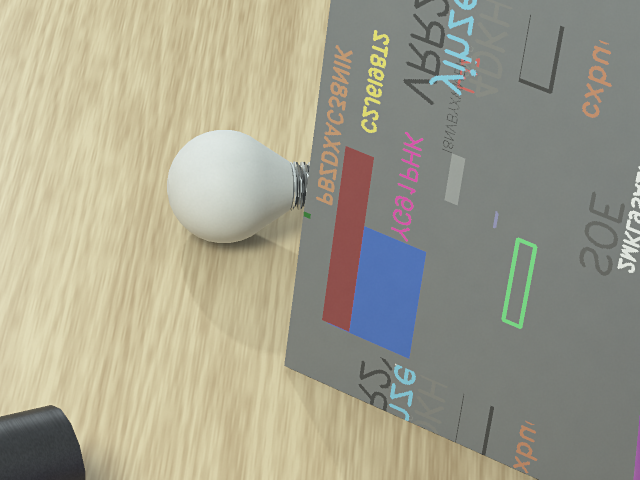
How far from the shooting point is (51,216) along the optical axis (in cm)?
73.9

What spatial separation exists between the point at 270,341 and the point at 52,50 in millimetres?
158

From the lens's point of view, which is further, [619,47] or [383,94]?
[383,94]

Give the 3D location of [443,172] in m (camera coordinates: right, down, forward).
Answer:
(0.030, -0.016, 0.636)

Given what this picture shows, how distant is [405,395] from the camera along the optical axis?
675 millimetres

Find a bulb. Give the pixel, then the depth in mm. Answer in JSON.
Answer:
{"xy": [232, 186], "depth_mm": 717}

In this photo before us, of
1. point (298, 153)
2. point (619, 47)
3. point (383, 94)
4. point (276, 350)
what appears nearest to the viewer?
point (619, 47)

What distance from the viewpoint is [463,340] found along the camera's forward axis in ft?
2.154

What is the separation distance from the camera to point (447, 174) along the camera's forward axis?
63.6 cm

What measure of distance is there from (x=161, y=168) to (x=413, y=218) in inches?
5.44

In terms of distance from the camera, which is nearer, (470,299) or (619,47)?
(619,47)

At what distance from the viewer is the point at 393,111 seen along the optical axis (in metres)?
0.636

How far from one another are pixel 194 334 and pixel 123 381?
0.029 m

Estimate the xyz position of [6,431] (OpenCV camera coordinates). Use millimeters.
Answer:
(-73, 45, 616)

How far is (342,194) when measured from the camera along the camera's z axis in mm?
656

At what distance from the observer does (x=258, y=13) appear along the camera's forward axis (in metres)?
0.849

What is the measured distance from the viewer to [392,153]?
2.106ft

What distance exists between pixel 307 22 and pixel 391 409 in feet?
0.670
